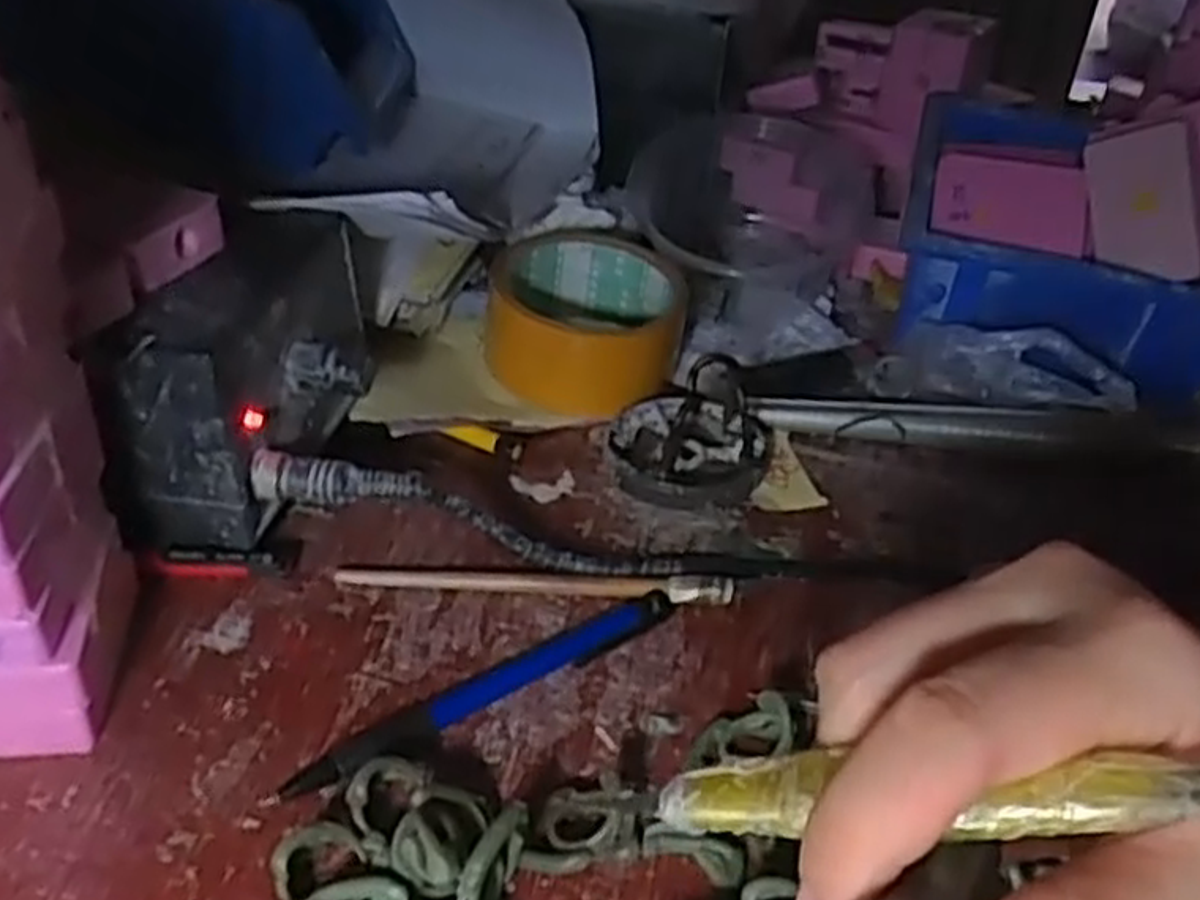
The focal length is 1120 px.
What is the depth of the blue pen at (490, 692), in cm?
35.9
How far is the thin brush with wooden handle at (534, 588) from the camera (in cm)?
39.8
